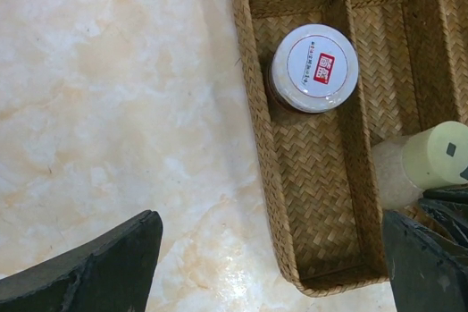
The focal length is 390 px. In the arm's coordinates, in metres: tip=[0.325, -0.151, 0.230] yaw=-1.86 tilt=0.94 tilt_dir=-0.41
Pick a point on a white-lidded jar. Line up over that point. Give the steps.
White-lidded jar: at (312, 73)
Going straight down, the gripper lands at: (232, 204)
Offset right in the picture: about 0.048 m
Offset up in the picture: about 0.095 m
Picture right, in the arm's axes = (cos(yaw), sin(yaw)) = (cos(-1.86), sin(-1.86)) = (-0.285, -0.958)
Picture up, in the arm's axes = (-sin(yaw), cos(yaw)) = (0.958, -0.285)
Move = offset right * picture right + offset up * picture up = 0.048 * (-0.285, -0.958) + 0.095 * (0.958, -0.285) = (0.077, -0.073) m
Target = tip + move = (0.325, -0.151) + (0.077, -0.073) = (0.402, -0.224) m
Length of the move = sqrt(0.077^2 + (-0.073)^2) = 0.106 m
Lined up before the move (within 0.02 m)? 0.106 >= 0.02, so no
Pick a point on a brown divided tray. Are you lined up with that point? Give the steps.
Brown divided tray: at (432, 24)
Going straight down, the gripper lands at: (232, 204)
Offset right in the picture: about 0.175 m
Offset up in the picture: about 0.163 m
Picture right, in the arm's axes = (cos(yaw), sin(yaw)) = (cos(-1.86), sin(-1.86)) = (-0.285, -0.958)
Picture up, in the arm's axes = (-sin(yaw), cos(yaw)) = (0.958, -0.285)
Move = offset right * picture right + offset up * picture up = 0.175 * (-0.285, -0.958) + 0.163 * (0.958, -0.285) = (0.106, -0.214) m
Target = tip + move = (0.325, -0.151) + (0.106, -0.214) = (0.431, -0.365) m
Length of the move = sqrt(0.106^2 + (-0.214)^2) = 0.239 m
Lined up (within 0.02 m)? 0.239 >= 0.02, so no
